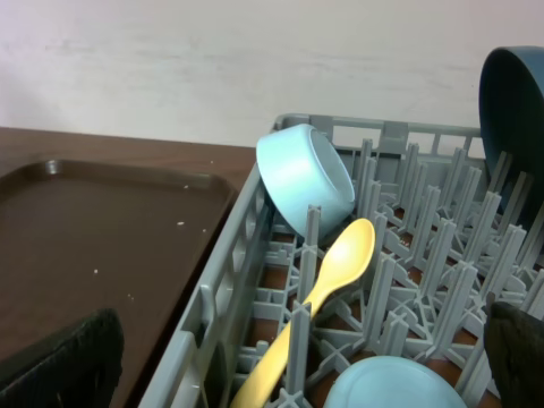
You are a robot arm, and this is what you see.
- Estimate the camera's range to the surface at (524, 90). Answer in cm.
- Approximately 36.2cm.
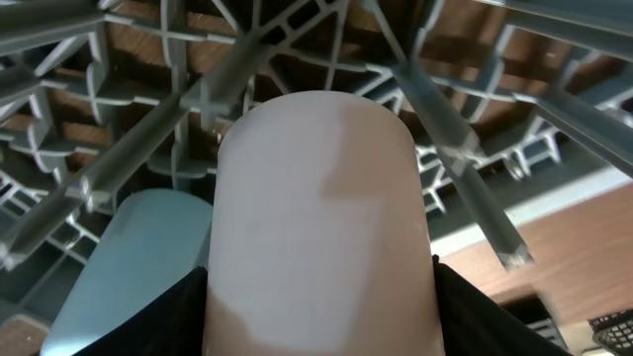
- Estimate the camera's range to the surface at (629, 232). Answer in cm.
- Approximately 23.0cm.
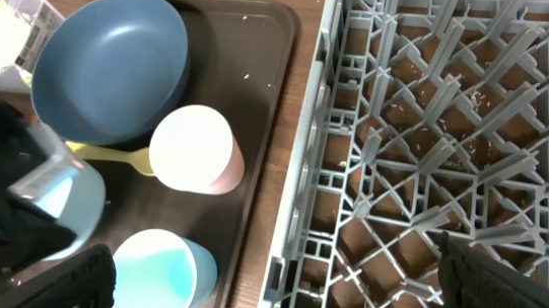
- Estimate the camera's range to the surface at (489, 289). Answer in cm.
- Approximately 7.1cm.
